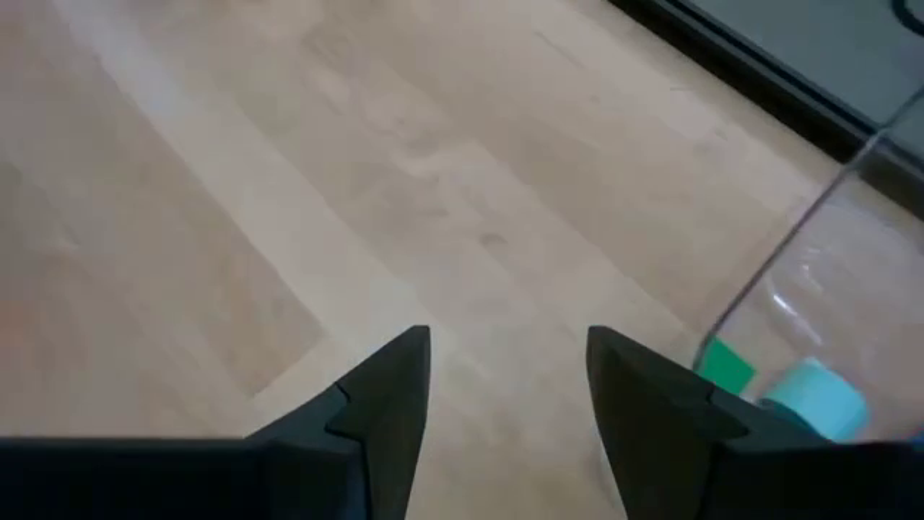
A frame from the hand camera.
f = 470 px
Fingertips to the green block: how far?
=> 15 cm.
